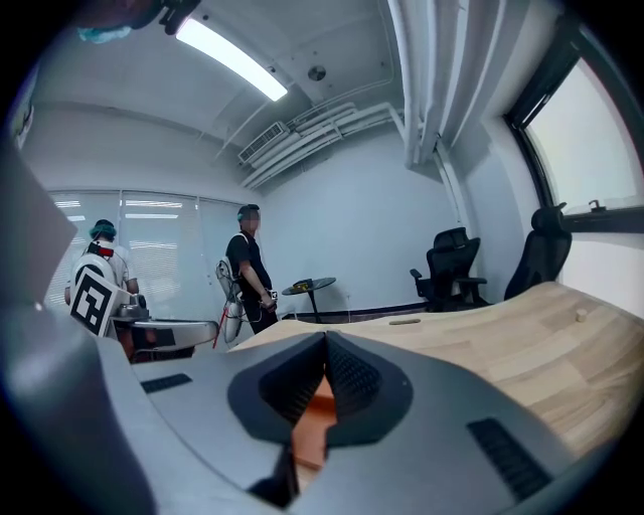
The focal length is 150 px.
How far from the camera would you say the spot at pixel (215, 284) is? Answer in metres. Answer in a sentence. Judging by eye, the spot at pixel (215, 284) is 1.88 meters from the camera.
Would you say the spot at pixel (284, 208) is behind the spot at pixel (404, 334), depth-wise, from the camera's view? yes
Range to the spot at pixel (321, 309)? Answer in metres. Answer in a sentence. The spot at pixel (321, 309) has a depth from the camera of 2.57 meters.
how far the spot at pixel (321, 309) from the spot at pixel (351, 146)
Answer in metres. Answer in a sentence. The 3D distance between the spot at pixel (321, 309) and the spot at pixel (351, 146) comes to 2.76 meters.
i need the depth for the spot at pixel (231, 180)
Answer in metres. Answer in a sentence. Measured from the camera, the spot at pixel (231, 180) is 2.33 meters away.
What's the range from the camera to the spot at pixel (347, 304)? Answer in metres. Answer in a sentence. Seen from the camera, the spot at pixel (347, 304) lies at a depth of 2.37 meters.
